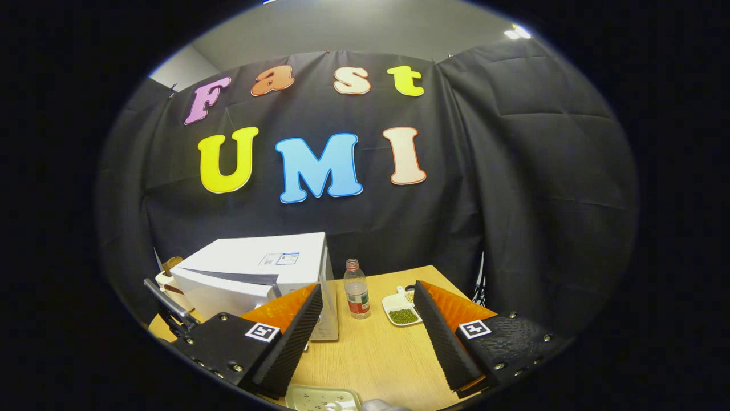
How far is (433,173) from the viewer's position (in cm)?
75.7

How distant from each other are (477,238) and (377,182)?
0.527 metres

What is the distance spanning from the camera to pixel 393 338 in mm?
338

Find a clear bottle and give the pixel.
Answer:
[357, 289]

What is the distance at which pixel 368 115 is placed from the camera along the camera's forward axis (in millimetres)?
700

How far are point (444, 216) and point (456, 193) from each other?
0.130 metres

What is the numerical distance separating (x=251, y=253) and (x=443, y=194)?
75.4 cm

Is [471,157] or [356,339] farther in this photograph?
[471,157]

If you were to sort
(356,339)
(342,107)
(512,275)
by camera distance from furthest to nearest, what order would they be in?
(342,107) > (512,275) > (356,339)

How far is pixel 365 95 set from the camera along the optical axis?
693mm

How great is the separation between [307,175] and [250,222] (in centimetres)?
32.6

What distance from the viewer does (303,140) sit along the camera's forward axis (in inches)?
25.71

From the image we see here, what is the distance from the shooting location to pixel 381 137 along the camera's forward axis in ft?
2.345

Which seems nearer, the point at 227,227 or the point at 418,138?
the point at 227,227

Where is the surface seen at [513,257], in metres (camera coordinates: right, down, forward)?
(0.593, 0.216, 0.530)

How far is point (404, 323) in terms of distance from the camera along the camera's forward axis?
373 mm

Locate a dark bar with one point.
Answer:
(168,305)

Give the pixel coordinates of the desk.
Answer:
(381, 354)

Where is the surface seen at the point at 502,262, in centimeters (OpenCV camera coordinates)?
(56.1, 24.5, 56.3)

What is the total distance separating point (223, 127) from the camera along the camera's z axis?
0.554 m

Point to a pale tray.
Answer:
(321,398)

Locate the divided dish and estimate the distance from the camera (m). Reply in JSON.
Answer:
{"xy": [401, 311], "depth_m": 0.422}

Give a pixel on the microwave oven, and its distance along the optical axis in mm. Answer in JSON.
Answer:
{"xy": [256, 279], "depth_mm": 256}
